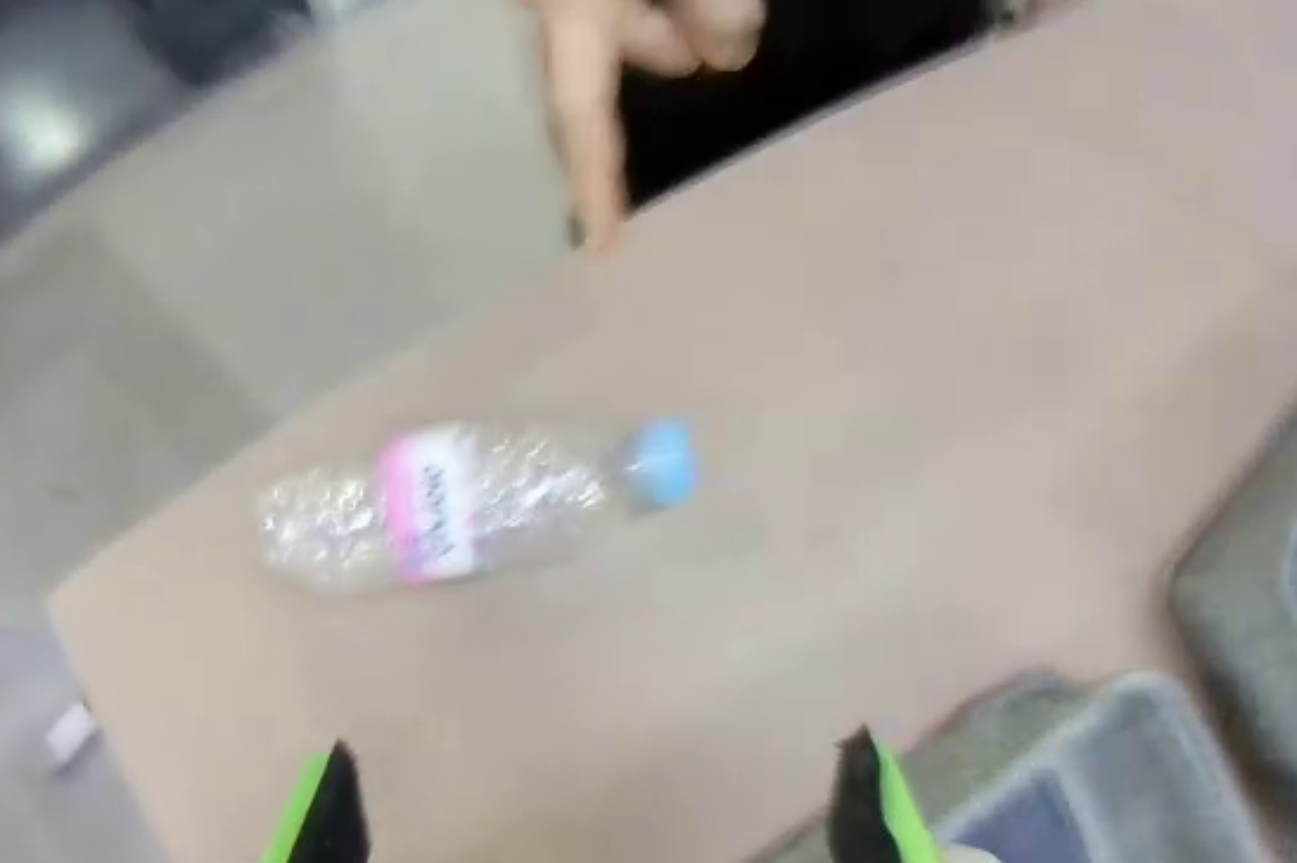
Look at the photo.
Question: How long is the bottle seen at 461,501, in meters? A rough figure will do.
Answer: 0.17 m

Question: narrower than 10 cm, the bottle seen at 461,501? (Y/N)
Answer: Y

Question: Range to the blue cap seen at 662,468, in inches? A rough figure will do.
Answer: 13 in

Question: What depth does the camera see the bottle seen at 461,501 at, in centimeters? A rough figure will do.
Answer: 32 cm

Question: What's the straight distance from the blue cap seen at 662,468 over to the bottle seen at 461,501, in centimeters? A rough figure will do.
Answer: 8 cm

